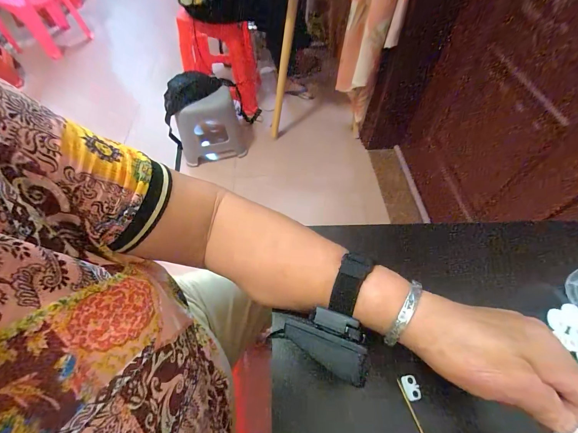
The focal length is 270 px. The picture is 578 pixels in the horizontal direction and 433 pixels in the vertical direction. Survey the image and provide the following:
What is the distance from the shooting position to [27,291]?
15.3cm

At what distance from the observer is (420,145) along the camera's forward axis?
4.609 feet

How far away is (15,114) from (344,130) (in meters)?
1.508

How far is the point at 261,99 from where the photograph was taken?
1683 millimetres

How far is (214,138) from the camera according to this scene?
1.650 meters

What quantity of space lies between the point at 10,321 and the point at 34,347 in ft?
0.061

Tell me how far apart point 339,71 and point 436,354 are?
5.003 ft

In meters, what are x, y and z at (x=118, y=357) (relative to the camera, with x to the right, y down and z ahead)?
(-0.115, 0.095, 0.184)

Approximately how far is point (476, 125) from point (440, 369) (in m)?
1.395

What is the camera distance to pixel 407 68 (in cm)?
109.1

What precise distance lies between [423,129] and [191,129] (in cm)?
114.3

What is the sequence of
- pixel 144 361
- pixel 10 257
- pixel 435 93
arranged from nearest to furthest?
1. pixel 10 257
2. pixel 144 361
3. pixel 435 93

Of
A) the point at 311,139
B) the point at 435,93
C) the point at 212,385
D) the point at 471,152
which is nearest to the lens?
the point at 212,385

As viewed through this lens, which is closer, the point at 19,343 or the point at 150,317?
the point at 19,343

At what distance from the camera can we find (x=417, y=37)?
96.0 cm

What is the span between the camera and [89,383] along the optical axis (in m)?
0.165

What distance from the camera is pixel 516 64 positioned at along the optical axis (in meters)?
1.019

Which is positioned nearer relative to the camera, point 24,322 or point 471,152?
point 24,322

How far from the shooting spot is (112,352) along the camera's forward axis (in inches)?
7.14

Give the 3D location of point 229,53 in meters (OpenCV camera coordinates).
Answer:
(-0.338, -0.928, 1.557)

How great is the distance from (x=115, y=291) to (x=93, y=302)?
13 mm

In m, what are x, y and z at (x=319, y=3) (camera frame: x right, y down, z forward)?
(0.146, -1.031, 1.323)
